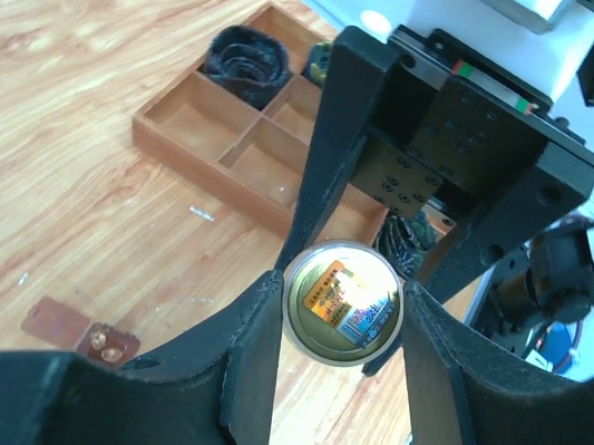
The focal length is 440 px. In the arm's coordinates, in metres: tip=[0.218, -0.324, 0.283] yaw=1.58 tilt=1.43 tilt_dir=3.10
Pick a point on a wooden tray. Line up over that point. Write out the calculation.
Wooden tray: at (255, 161)
Going straight down, the gripper lands at: (343, 285)
Gap right in the image ≈ -0.014 m
Gap up in the image ≈ 0.255 m
Image right, in the arm's axes = (cos(yaw), sin(yaw)) = (cos(1.58), sin(1.58)) = (-0.009, 1.000)
Image up, in the arm's axes = (-sin(yaw), cos(yaw)) = (-1.000, -0.009)
Move = gap right × image right + gap up × image up = -0.014 × (-0.009, 1.000) + 0.255 × (-1.000, -0.009) = (-0.255, -0.016) m
Target = tip + move = (0.218, -0.324) + (-0.255, -0.016) = (-0.037, -0.340) m
Distance to move = √((-0.255)² + (-0.016)²) = 0.256 m
Lined up to begin with (within 0.02 m)? 0.256 ≥ 0.02, so no
